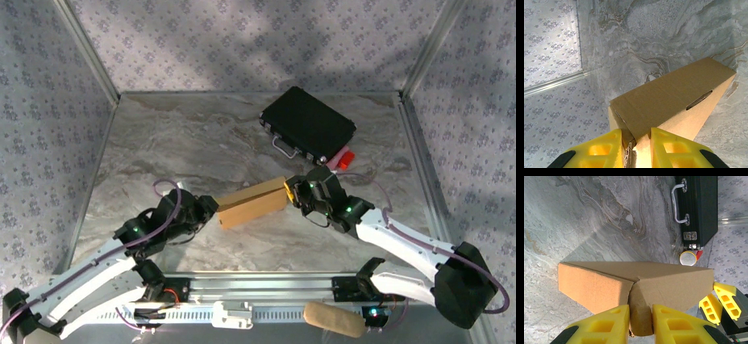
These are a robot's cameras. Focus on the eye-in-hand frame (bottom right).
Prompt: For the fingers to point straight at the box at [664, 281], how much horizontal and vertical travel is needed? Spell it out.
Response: One inch to the right, zero inches up.

